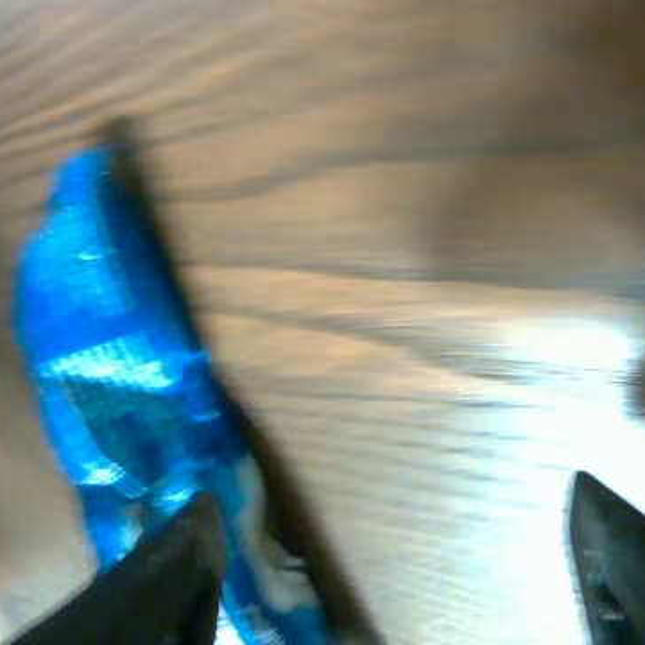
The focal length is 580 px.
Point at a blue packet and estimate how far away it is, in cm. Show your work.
Pixel: (151, 447)
Edge pixels: (59, 461), (221, 389)
Size in pixels = sqrt((221 - 59)^2 + (461 - 389)^2) = 177 px
Actual size ≈ 5.4 cm
Distance = focal length * actual size / size in pixels = 580 * 5.4 / 177 = 17.7 cm
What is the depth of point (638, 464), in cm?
10.6
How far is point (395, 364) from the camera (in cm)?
13.2
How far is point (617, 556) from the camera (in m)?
0.071
